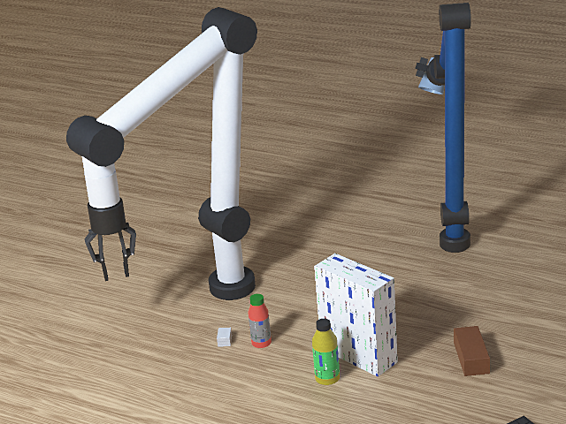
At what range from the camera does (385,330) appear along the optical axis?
8.143ft

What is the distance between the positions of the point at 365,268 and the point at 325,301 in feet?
0.399

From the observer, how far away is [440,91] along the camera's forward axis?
10.101 ft

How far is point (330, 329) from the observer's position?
8.082 ft

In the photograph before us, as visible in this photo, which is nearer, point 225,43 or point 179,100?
point 225,43

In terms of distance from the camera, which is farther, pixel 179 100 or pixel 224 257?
pixel 179 100

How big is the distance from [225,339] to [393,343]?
38.6cm

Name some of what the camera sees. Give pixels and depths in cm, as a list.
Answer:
- block [471,351]: 249.9 cm
- bottle [325,353]: 246.5 cm

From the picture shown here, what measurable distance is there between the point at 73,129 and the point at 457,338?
3.028 feet

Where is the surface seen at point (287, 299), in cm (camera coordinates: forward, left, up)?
(280.6, -1.1, -20.6)

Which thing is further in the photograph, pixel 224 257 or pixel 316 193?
pixel 316 193

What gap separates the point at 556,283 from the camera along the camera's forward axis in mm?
2773

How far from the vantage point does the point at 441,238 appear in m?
2.930

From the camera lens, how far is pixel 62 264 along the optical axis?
9.939 feet

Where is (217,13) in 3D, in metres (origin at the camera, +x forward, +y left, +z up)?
(2.580, 0.141, 0.431)

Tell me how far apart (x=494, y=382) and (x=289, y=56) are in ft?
6.435

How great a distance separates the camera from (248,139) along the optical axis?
359.3cm

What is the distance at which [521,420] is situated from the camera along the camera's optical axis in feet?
7.635
